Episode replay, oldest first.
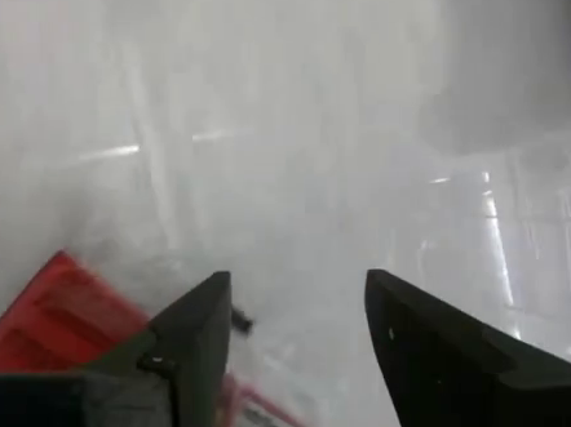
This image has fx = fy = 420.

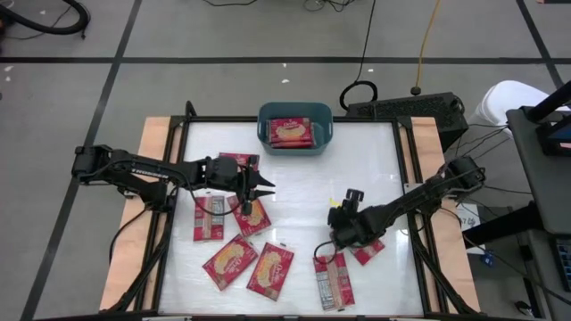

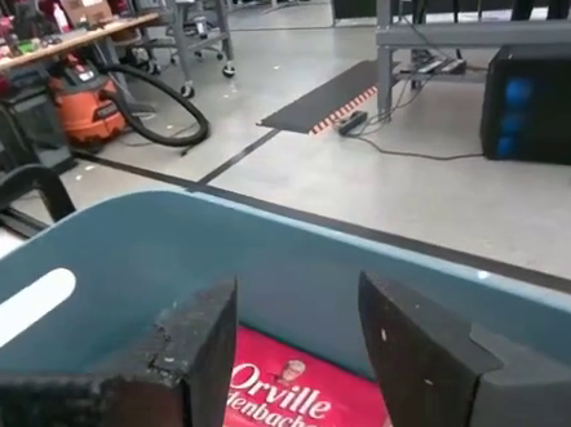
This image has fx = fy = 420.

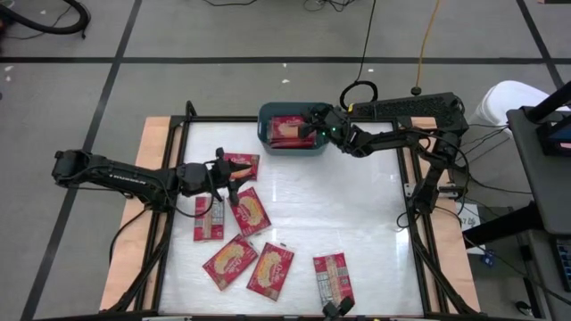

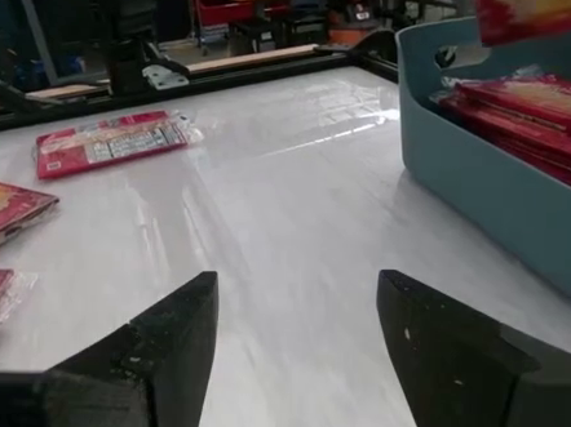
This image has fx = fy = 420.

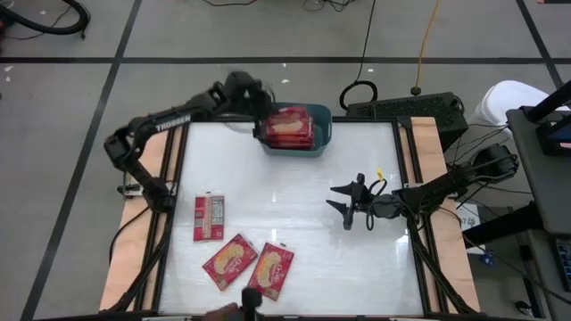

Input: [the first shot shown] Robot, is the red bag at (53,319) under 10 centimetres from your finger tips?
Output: Yes.
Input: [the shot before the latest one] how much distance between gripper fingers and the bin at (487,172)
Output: About 22.3 centimetres.
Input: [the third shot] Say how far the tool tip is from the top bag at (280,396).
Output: The fingertips are 12.3 centimetres from the top bag at (280,396).
